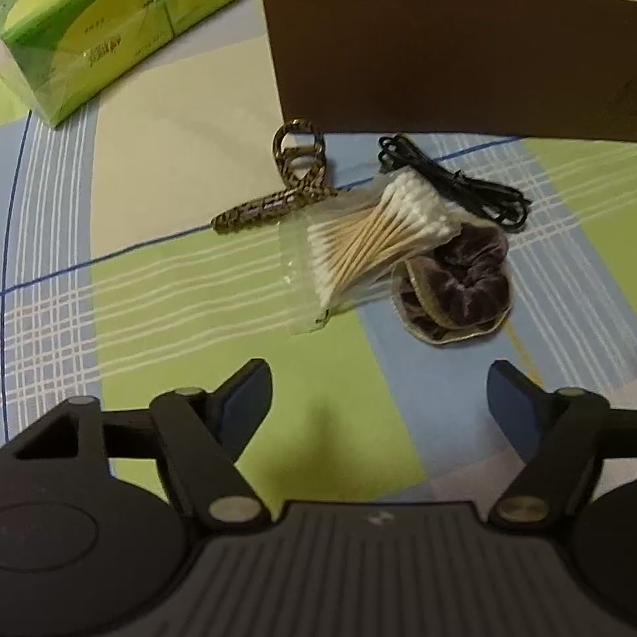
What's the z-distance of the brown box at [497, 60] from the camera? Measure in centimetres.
Depth: 26.2 centimetres.
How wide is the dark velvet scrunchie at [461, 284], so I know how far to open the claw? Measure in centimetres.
I'd put it at 5.8 centimetres.
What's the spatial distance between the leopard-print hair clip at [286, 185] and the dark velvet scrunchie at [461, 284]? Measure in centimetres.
About 11.7 centimetres, straight-line.
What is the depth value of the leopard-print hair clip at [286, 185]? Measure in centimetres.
The leopard-print hair clip at [286, 185] sits about 27.6 centimetres away.
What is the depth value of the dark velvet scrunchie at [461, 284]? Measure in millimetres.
It's roughly 227 millimetres from the lens.
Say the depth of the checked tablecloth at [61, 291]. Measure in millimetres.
Maybe 253 millimetres.
